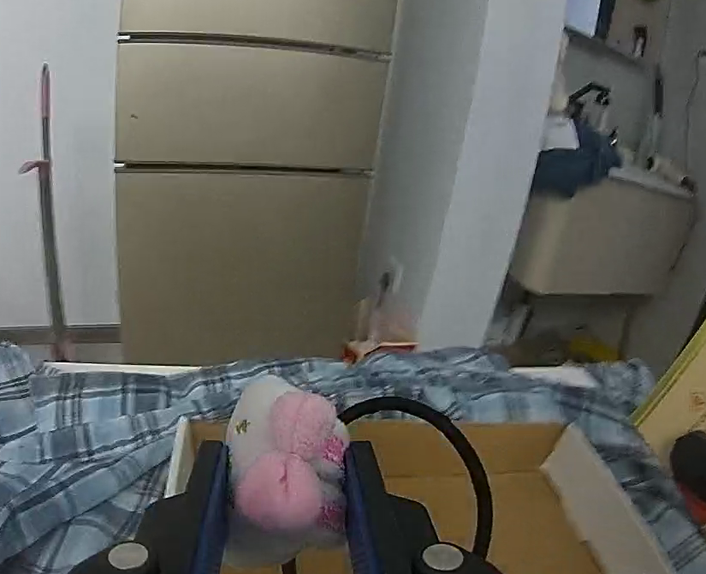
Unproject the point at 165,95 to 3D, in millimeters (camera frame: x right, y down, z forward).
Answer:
(-335, -357, 879)

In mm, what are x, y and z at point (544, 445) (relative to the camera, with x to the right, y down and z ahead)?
(127, 100, 316)

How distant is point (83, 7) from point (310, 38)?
715 mm

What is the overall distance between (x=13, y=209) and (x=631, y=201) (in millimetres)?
1847

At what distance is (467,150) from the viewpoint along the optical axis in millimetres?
1238

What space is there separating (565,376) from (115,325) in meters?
1.451

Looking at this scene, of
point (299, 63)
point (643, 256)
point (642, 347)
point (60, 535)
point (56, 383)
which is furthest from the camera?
point (642, 347)

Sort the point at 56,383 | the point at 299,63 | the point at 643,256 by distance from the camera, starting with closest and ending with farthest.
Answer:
the point at 56,383 < the point at 299,63 < the point at 643,256

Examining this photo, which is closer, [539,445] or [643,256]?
[539,445]

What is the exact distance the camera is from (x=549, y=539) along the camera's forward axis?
0.270 metres

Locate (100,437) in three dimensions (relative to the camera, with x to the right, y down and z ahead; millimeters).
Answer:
(-145, 87, 271)

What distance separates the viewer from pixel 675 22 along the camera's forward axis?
1701 mm

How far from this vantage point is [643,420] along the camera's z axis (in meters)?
0.167

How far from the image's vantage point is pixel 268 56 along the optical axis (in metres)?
0.910

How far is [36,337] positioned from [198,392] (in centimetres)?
149.1

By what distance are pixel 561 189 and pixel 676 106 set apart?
99.9cm

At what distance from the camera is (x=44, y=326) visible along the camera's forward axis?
147.8 centimetres

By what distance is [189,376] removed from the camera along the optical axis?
340 mm

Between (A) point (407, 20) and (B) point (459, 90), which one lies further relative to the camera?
(A) point (407, 20)

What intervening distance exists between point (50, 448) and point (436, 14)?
139.1 centimetres

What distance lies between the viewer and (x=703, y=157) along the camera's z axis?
5.556ft

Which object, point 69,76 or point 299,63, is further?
point 69,76

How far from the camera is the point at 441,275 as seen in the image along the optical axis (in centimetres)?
138.5
